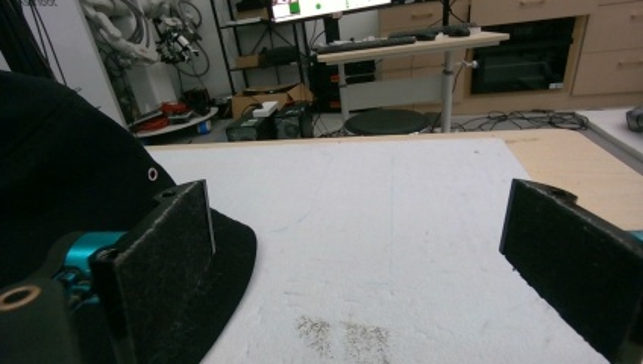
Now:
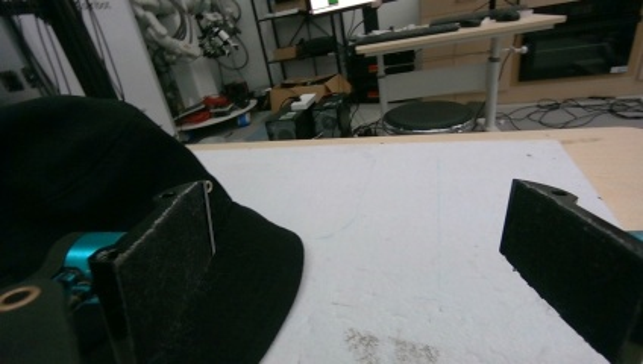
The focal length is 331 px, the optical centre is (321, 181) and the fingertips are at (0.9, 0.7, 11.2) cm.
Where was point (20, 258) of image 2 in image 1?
out of view
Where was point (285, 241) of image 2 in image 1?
[240, 235]
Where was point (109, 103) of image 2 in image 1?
[39, 81]
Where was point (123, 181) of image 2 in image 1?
[52, 163]
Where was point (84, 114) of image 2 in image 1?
[8, 89]
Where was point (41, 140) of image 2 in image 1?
out of view
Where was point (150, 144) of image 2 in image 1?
[85, 125]
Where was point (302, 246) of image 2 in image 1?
[256, 239]
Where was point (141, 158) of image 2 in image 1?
[74, 139]
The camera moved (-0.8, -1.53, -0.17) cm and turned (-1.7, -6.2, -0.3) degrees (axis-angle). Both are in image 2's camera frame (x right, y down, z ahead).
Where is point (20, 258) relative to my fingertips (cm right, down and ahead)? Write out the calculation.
Match in image 1: out of view, so can't triangulate
Depth by eye: about 16.8 cm
Right of the camera: about -15.4 cm
Down from the camera: about 4.0 cm
Offset = (right, down, depth) - fingertips = (-15.4, 4.0, 16.8) - (0.9, 0.7, 11.2) = (-16.3, 3.3, 5.6) cm
Between the fingers? no
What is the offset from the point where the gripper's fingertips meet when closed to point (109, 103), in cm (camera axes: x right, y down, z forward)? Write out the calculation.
Match in image 1: (39, 81)
Lens distortion: small
Without the rotation = (39, 81) rotated by (1.7, 6.2, 0.3) degrees = (94, 77)
Shift in y = 77 - 103 = -26 px
Pixels from centre = 77 - 181 = -104 px
Depth = (focal length * move down - pixels from centre * move ahead) / shift = (331 * (-1.53) - (-104) * (-0.17)) / (-26) = (-506.43 - 17.68) / (-26) = -524.11 / (-26) = 20.2 cm
Right of the camera = (x - centre x) * depth / focal length = (109 - 321) * 20.2 / 331 = -12.9 cm
Down from the camera = (y - centre y) * depth / focal length = (103 - 181) * 20.2 / 331 = -4.8 cm
Offset = (right, down, depth) - fingertips = (-12.9, -4.8, 20.2) - (0.9, 0.7, 11.2) = (-13.8, -5.5, 9.0) cm
Between the fingers? no
